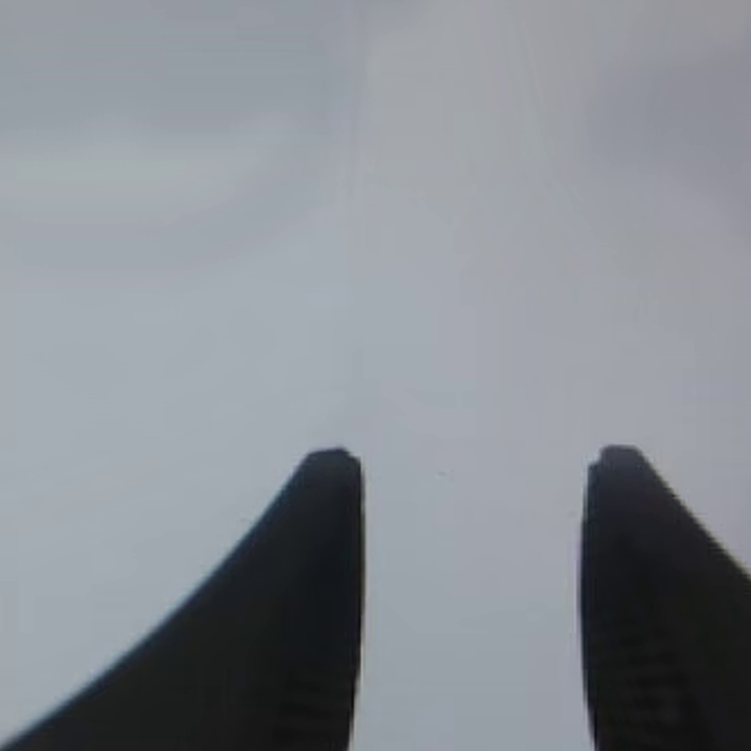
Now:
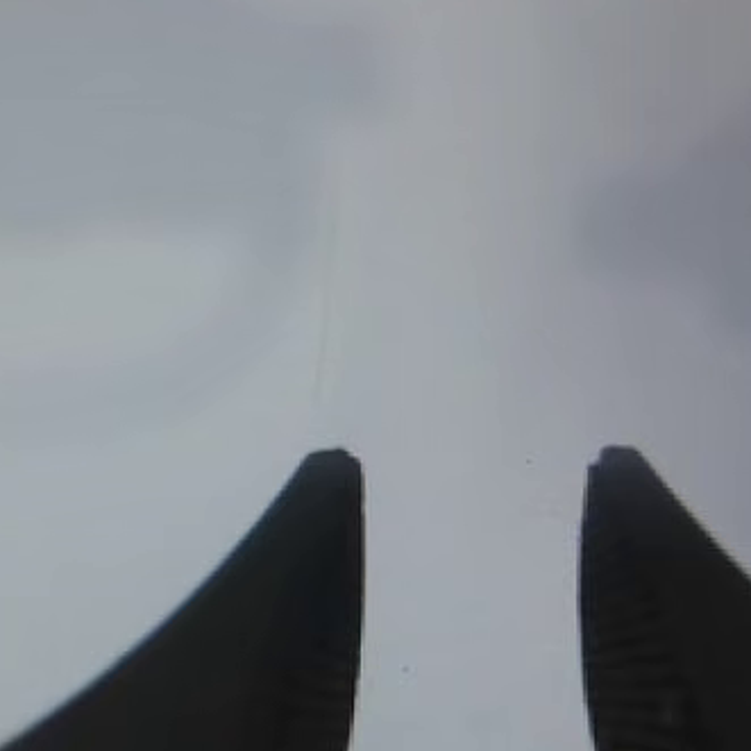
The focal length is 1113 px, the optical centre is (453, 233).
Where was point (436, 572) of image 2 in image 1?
[474, 389]
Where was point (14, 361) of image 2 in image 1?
[36, 171]
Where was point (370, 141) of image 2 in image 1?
out of view
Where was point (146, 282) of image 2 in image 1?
[168, 89]
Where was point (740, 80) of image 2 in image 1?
out of view
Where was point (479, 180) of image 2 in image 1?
out of view
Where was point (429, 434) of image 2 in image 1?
[467, 250]
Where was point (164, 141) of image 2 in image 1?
out of view
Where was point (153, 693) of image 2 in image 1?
on the gripper
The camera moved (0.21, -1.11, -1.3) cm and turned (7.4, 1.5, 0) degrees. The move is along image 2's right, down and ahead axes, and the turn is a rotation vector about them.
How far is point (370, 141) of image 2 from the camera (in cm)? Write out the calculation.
Same point in image 1: out of view, so can't triangulate
Depth ≈ 26.8 cm
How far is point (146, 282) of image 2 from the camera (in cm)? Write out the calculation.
Same point in image 1: (168, 89)
Lens distortion: small
With the camera's turn undone = (168, 89) rotated by (-7.4, -1.5, 0) degrees = (139, 233)
Parallax in y = 233 − 282 = -49 px
Pixels from centre = 233 − 233 = 0 px
Depth = (focal length × move down − pixels from centre × move ahead) / parallax = (1113 × (-1.11) − 0 × (-1.3)) / (-49) = (-1235.43 − 0) / (-49) = -1235.43 / (-49) = 25.2 cm
